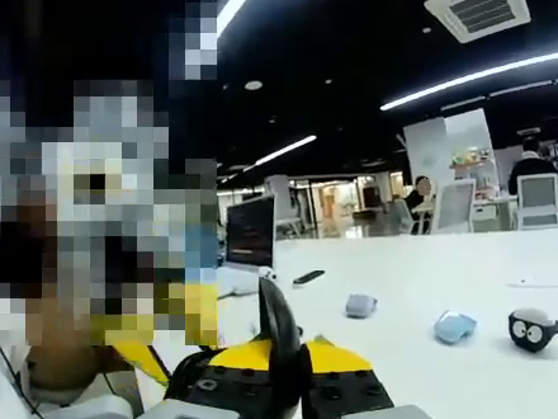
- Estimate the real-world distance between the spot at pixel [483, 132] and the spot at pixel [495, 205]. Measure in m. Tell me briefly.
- They're about 1.53 metres apart.
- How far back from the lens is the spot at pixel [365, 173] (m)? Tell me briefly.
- Roughly 5.00 metres from the viewpoint.
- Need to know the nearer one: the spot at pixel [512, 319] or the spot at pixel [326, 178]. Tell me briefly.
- Should be the spot at pixel [512, 319].
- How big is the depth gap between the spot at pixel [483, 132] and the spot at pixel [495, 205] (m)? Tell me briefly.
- Just about 0.81 metres.
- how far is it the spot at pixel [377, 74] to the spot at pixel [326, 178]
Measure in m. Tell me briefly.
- 2.40 metres or so.
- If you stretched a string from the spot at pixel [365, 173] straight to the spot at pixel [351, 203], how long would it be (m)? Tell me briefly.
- Somewhere around 0.67 metres.
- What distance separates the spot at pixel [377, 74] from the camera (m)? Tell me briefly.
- Its depth is about 3.03 metres.
